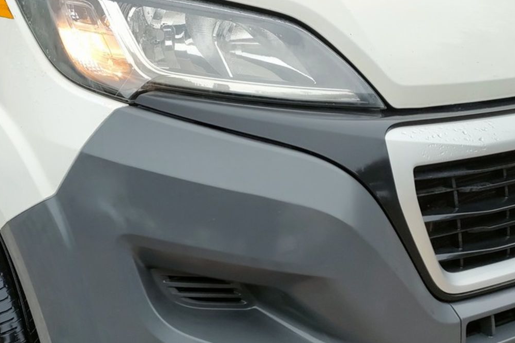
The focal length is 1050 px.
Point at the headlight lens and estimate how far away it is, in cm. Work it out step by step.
Position in the image: (180, 43)
Opposite edges: (21, 10), (379, 99)
Apparent size = sqrt((379 - 21)^2 + (99 - 10)^2) = 369 px
Physical size ≈ 69.8 cm
Distance = focal length * physical size / apparent size = 1050 * 69.8 / 369 = 198.6 cm
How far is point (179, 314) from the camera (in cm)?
196.4
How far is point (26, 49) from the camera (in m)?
2.076
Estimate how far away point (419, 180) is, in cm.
195.3
